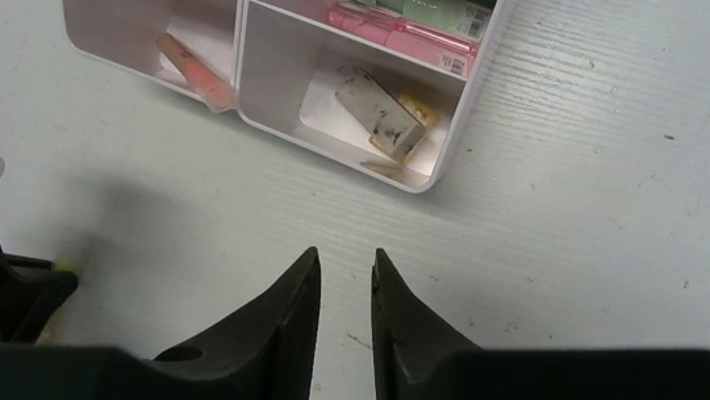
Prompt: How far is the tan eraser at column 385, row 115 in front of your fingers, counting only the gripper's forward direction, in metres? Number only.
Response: 0.112

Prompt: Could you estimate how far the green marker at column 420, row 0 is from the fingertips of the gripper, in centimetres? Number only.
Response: 16.5

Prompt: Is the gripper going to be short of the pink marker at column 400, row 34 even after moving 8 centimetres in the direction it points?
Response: Yes.

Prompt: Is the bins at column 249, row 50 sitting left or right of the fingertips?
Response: left

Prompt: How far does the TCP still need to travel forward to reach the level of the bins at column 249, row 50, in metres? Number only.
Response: 0.105

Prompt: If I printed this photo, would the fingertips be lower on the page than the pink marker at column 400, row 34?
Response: Yes.

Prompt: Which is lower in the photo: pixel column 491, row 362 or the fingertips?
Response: Pixel column 491, row 362.

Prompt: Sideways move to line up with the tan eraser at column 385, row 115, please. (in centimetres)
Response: 1.5 right

